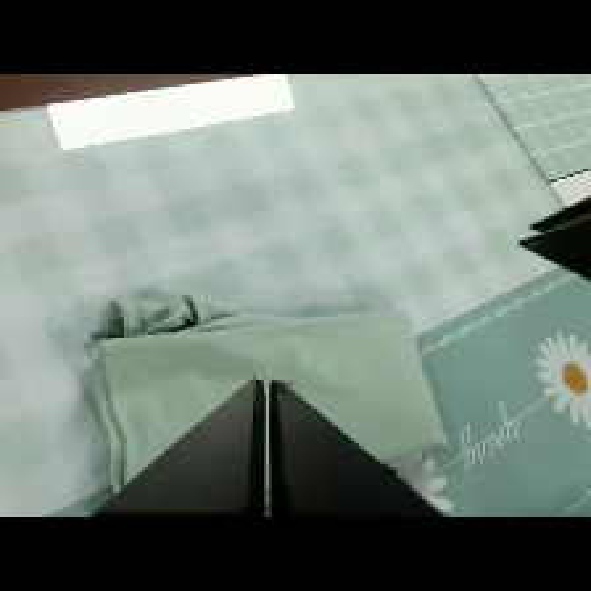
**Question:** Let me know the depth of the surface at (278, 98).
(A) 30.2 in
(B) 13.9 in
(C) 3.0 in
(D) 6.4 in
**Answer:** (A)

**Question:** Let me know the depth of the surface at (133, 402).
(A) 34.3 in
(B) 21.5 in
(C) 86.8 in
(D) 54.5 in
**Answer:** (B)

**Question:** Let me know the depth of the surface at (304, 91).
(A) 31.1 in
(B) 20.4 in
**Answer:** (A)

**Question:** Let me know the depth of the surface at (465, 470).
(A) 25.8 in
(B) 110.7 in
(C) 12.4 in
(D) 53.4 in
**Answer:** (A)

